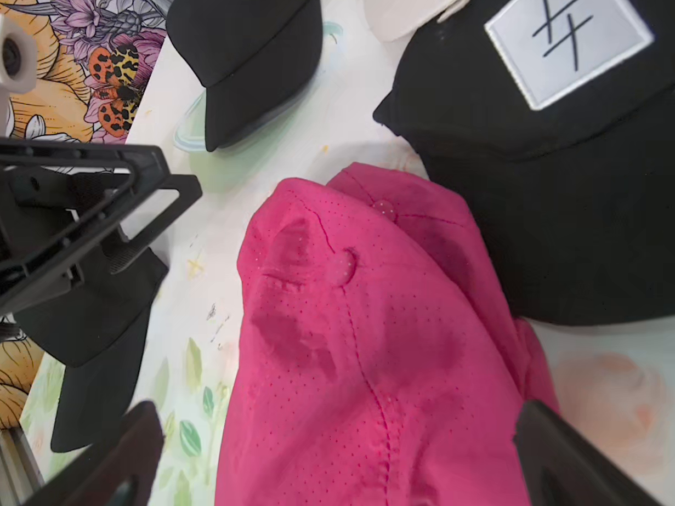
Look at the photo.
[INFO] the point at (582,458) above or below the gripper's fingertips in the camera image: Below.
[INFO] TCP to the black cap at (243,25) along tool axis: 36cm.
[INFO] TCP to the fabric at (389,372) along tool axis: 3cm.
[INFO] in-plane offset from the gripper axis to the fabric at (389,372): Right: 2cm, down: 3cm.
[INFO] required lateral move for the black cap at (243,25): Left.
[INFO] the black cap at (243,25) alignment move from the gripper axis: Left: 10cm, up: 7cm.
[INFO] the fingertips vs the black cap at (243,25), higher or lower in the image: Lower.
